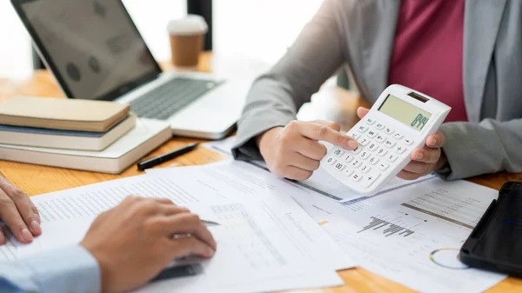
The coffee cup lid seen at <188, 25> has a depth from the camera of 63.6 in.
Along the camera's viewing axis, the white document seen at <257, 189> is 43.2 in out.
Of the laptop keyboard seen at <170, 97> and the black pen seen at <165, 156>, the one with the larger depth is the laptop keyboard.
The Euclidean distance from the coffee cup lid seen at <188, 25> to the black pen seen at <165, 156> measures 19.2 in.
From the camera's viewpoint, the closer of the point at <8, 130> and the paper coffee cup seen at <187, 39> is the point at <8, 130>.
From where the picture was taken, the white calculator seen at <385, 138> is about 41.9 in away.
